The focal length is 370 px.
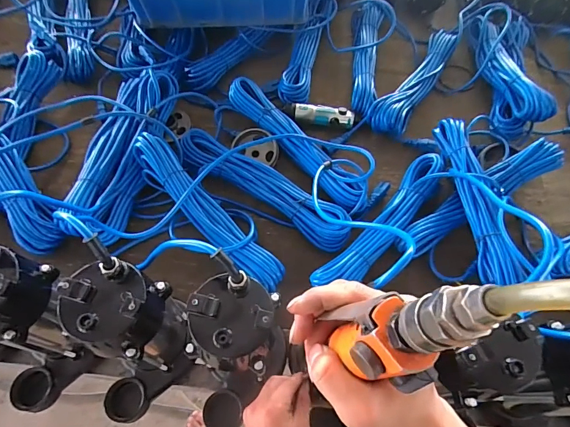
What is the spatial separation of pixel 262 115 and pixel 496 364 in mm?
562

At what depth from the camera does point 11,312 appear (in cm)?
38.2

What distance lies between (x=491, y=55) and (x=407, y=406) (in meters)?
0.868

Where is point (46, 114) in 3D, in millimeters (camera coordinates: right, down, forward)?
(-496, -206, 773)

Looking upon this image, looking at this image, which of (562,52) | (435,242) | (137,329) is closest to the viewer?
(137,329)

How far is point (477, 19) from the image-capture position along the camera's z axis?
2.952 feet

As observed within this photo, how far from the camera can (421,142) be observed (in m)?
0.769

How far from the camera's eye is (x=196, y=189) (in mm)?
641

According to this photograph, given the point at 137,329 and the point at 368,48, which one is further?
the point at 368,48

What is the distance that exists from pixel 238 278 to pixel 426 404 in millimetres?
193

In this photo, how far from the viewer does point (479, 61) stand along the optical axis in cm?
88.1

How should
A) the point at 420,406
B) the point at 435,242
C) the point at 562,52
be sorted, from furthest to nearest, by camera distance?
1. the point at 562,52
2. the point at 435,242
3. the point at 420,406

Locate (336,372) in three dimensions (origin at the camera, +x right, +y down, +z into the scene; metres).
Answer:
(0.031, 0.096, 0.226)

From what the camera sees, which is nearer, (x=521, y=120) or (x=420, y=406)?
(x=420, y=406)

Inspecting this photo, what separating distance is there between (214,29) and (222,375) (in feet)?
2.505

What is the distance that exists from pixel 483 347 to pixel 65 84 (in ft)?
2.995

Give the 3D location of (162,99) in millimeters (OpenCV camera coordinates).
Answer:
(-235, -219, 715)

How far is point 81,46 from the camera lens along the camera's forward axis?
81.6 cm

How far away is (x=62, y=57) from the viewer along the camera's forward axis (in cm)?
81.7

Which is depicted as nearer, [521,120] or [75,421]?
[521,120]

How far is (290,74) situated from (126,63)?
0.358 meters

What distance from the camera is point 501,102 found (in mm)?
803

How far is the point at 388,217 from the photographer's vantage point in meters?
0.660
